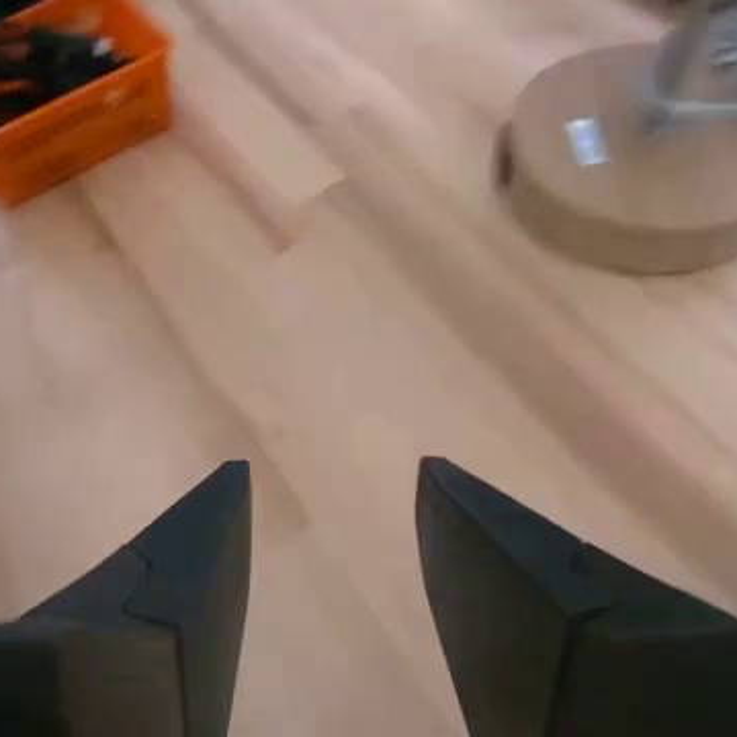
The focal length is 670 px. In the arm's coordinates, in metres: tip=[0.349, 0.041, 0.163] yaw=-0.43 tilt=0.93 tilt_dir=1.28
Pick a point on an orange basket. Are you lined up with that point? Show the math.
Orange basket: at (115, 111)
Going straight down, the gripper lands at: (386, 659)
Gap right in the image: about -0.137 m
Gap up in the image: about 0.309 m
Image right, in the arm's axes = (cos(yaw), sin(yaw)) = (cos(-0.43), sin(-0.43)) = (0.909, -0.417)
Image up, in the arm's axes = (-sin(yaw), cos(yaw)) = (0.417, 0.909)
Move = gap right * image right + gap up * image up = -0.137 * (0.909, -0.417) + 0.309 * (0.417, 0.909) = (0.004, 0.338) m
New position = tip + move = (0.349, 0.041) + (0.004, 0.338) = (0.353, 0.379) m
Distance to move = sqrt(0.004^2 + 0.338^2) = 0.338 m
Lined up (within 0.02 m)? 0.338 >= 0.02, so no
